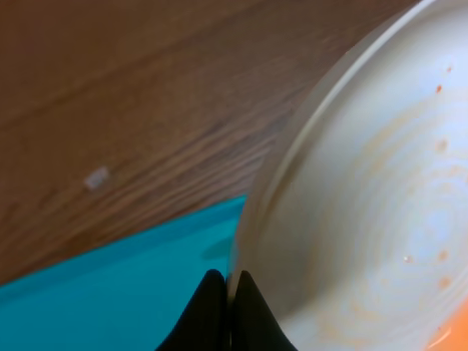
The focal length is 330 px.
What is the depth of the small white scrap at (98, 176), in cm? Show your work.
Real size ≈ 2.7 cm
Edge pixels: (86, 187), (107, 169)
Size in pixels = √((107 − 86)² + (187 − 169)²) = 28 px
Distance from the camera = focal length × real size / size in pixels = 330 × 2.7 / 28 = 31.8 cm
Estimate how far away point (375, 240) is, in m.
0.11
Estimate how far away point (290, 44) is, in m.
0.30
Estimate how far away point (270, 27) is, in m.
0.30
